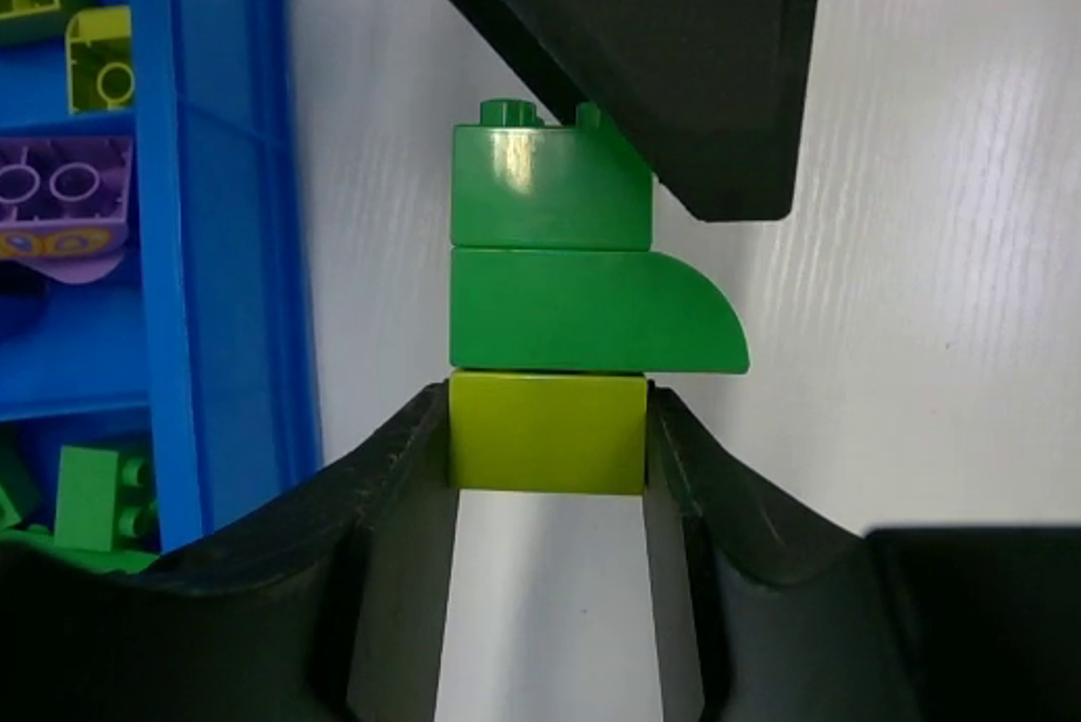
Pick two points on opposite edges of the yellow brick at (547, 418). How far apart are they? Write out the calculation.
Actual size ~ 1.9 cm
Endpoints: (545, 492), (549, 376)
Apparent size = sqrt((549 - 545)**2 + (492 - 376)**2) = 116 px
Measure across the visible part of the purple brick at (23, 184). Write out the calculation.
Actual size ~ 3.7 cm
Endpoints: (23, 135), (24, 260)
Apparent size = sqrt((24 - 23)**2 + (260 - 135)**2) = 125 px
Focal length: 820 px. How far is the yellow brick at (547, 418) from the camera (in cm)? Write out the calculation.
Distance = focal length * actual size / apparent size = 820 * 1.9 / 116 = 13.4 cm
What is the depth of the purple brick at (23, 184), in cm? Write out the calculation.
Distance = focal length * actual size / apparent size = 820 * 3.7 / 125 = 24.3 cm
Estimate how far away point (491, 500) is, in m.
0.276
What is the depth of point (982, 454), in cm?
26.3
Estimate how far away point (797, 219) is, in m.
0.270
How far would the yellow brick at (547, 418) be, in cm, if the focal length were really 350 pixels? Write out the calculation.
Distance = focal length * actual size / apparent size = 350 * 1.9 / 116 = 5.7 cm
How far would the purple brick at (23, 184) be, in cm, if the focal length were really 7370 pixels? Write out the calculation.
Distance = focal length * actual size / apparent size = 7370 * 3.7 / 125 = 218.2 cm
